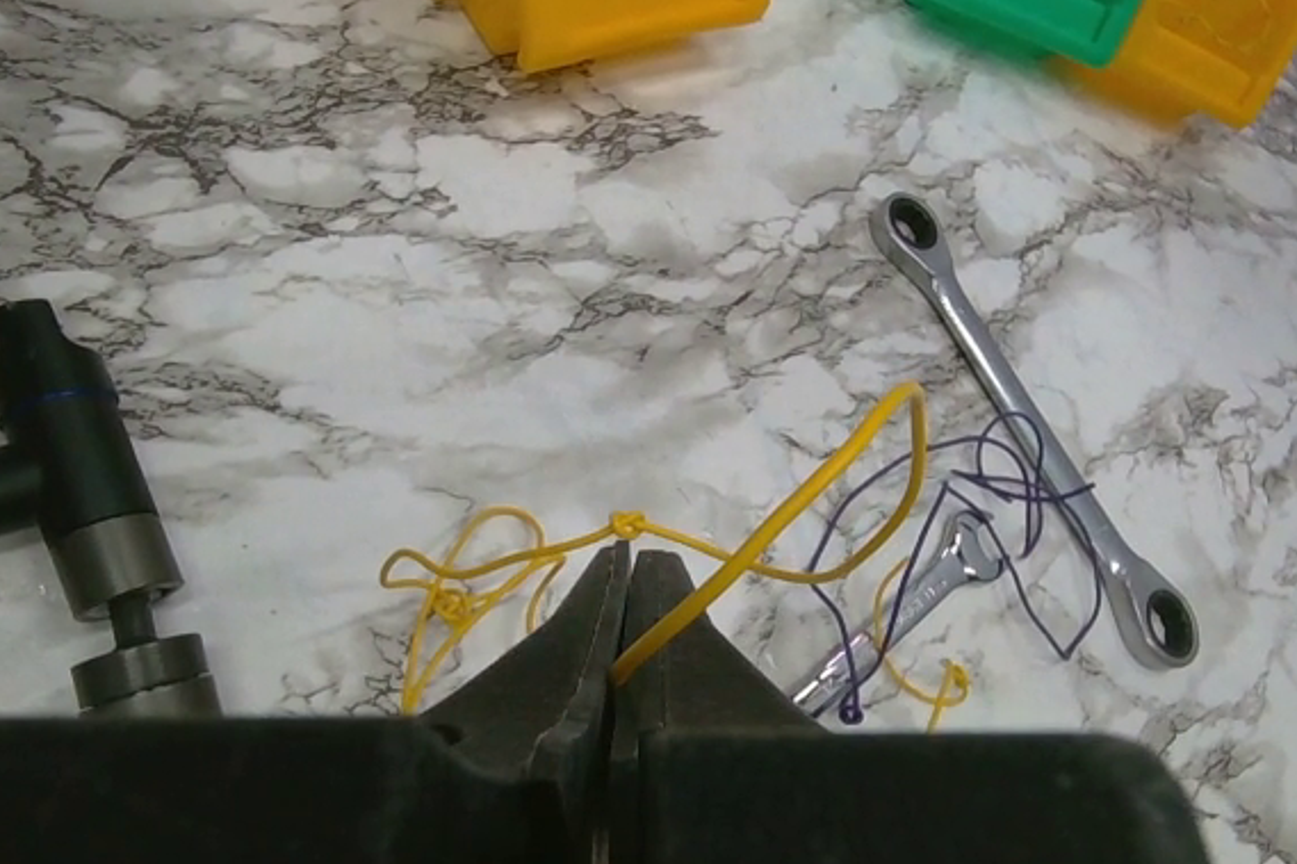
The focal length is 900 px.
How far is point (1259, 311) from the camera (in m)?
0.512
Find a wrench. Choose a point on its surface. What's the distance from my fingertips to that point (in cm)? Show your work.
Where the fingertips would meet: pixel (640, 575), depth ≈ 14.9 cm
Wrench: pixel (1152, 612), depth ≈ 36.7 cm
Ahead = object depth − fingertip depth = 36.7 − 14.9 = 21.8 cm
Right of the fingertips ≈ 20.2 cm
Down from the fingertips ≈ 4.3 cm
Total distance = √(ahead² + right² + down²) = √(21.8² + 20.2² + 4.3²) = 30.0 cm
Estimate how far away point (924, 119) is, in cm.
43.2
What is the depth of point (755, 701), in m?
0.084
